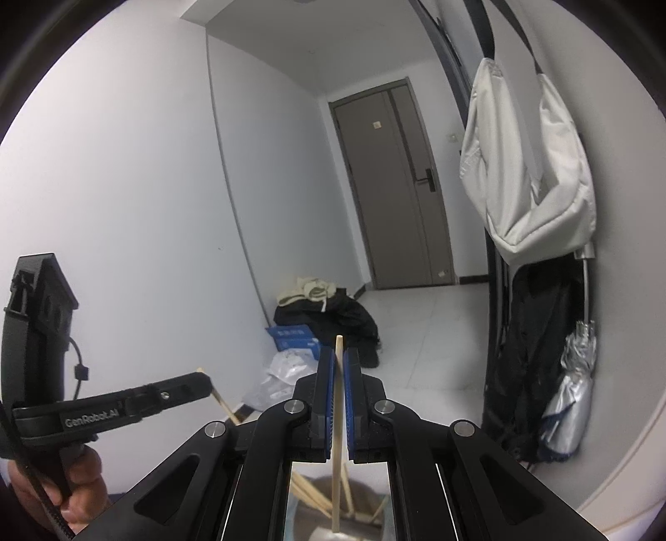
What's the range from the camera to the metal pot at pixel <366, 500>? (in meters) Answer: Somewhere near 0.203 m.
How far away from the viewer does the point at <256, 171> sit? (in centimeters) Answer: I'd estimate 138.3 cm.
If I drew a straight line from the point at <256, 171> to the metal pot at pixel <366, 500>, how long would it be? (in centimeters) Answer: Looks like 160.0 cm.
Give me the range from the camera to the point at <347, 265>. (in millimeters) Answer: I'd say 2369 mm.
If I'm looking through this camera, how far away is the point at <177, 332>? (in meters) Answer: Approximately 0.919 m.
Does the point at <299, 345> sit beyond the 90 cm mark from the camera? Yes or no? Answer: Yes.
